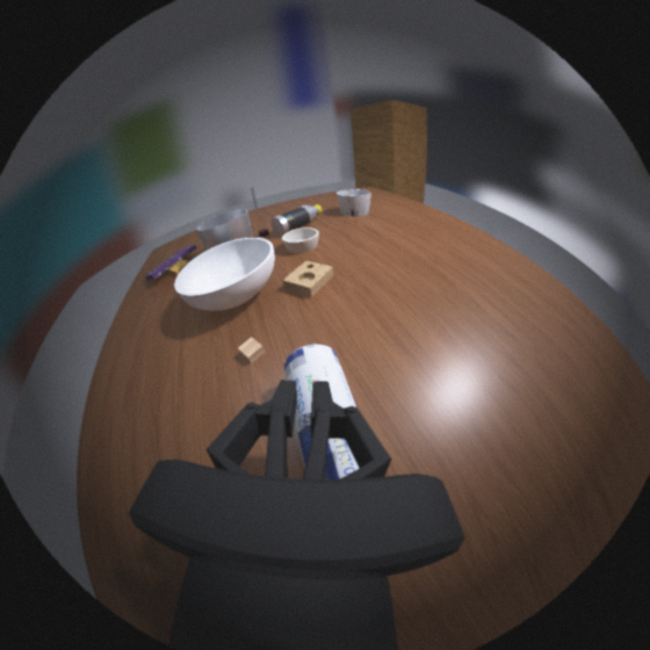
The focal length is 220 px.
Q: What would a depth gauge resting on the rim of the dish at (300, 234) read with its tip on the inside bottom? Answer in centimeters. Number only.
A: 2.6
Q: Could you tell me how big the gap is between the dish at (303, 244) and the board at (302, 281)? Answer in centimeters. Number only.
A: 6.4
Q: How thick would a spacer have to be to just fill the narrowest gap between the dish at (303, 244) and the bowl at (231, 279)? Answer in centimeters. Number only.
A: 6.5
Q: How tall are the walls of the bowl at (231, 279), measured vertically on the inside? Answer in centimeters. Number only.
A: 6.0
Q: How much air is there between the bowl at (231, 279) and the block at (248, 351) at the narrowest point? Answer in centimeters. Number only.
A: 6.2
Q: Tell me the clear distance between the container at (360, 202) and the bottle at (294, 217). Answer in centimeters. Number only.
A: 5.7
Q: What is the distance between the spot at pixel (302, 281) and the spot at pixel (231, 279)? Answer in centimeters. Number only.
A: 15.6
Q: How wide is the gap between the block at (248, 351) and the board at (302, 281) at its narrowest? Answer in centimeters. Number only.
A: 11.0
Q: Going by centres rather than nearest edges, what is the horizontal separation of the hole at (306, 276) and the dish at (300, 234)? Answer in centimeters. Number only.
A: 15.5
